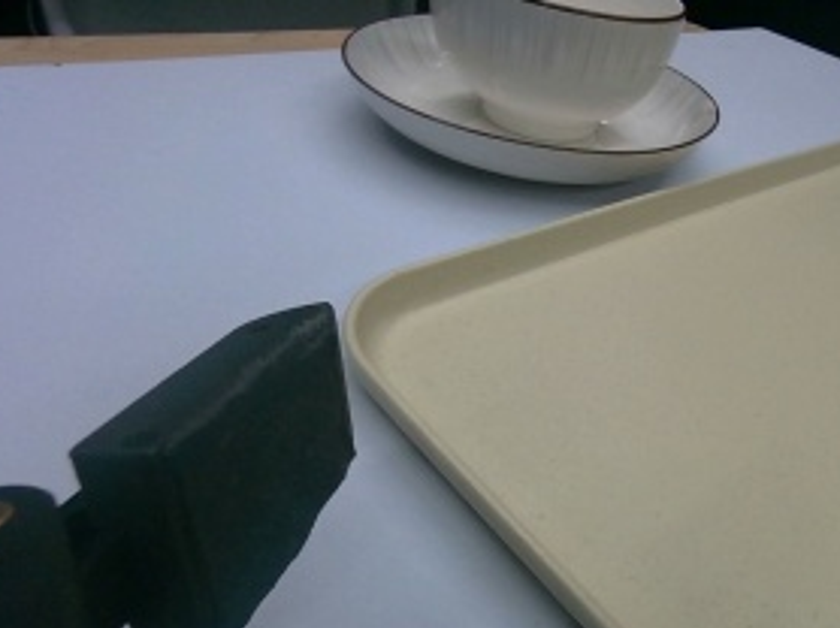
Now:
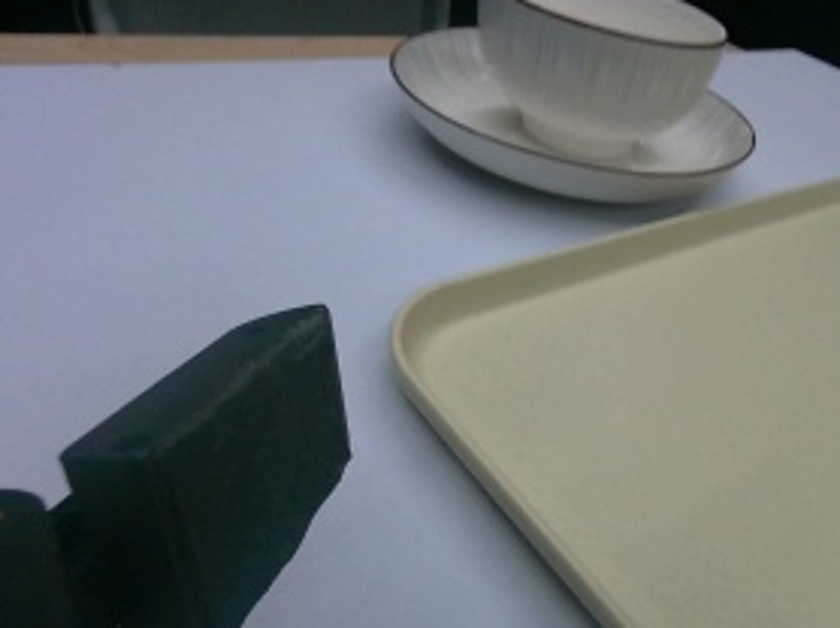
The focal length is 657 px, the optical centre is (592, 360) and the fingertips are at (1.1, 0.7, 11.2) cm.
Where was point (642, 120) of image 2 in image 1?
[603, 99]
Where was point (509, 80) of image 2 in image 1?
[465, 65]
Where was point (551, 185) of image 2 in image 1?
[513, 169]
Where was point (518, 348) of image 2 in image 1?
[480, 335]
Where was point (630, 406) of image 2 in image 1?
[599, 390]
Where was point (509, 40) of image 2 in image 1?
[461, 23]
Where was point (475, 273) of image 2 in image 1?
[433, 259]
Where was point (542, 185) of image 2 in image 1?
[503, 170]
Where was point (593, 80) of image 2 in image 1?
[549, 59]
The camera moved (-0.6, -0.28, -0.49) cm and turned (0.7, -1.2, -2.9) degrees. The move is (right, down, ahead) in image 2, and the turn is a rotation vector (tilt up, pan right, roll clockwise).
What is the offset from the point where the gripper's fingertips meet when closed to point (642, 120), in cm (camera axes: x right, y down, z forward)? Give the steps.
Match in image 1: (603, 99)
Lens distortion: small, but there's too little parallax to triangulate reliably
Estimated depth ~ 28.7 cm
Right of the camera = (x - centre x) * depth / focal length = (642 - 592) * 28.7 / 657 = 2.2 cm
Down from the camera = (y - centre y) * depth / focal length = (120 - 360) * 28.7 / 657 = -10.5 cm
From the fingertips = (right, down, depth) - fingertips = (2.2, -10.5, 28.7) - (1.1, 0.7, 11.2) = (1.1, -11.2, 17.5) cm
Between the fingers? no
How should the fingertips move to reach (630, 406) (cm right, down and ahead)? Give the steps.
Match in image 1: (599, 390)
Lens distortion: small
Corrected for the turn = (599, 390) rotated by (-0.7, 1.2, 2.9) degrees = (611, 399)
Shift in x = 611 - 630 = -19 px
Pixels from centre = 611 - 592 = 19 px
Depth = (focal length * move right - pixels from centre * move ahead) / shift = (657 * (-0.6) - 19 * (-0.49)) / (-19) = (-394.2 - (-9.31)) / (-19) = -384.89 / (-19) = 20.3 cm
Right of the camera = (x - centre x) * depth / focal length = (630 - 592) * 20.3 / 657 = 1.2 cm
Down from the camera = (y - centre y) * depth / focal length = (406 - 360) * 20.3 / 657 = 1.4 cm
From the fingertips = (right, down, depth) - fingertips = (1.2, 1.4, 20.3) - (1.1, 0.7, 11.2) = (0.1, 0.7, 9.1) cm
Between the fingers? no
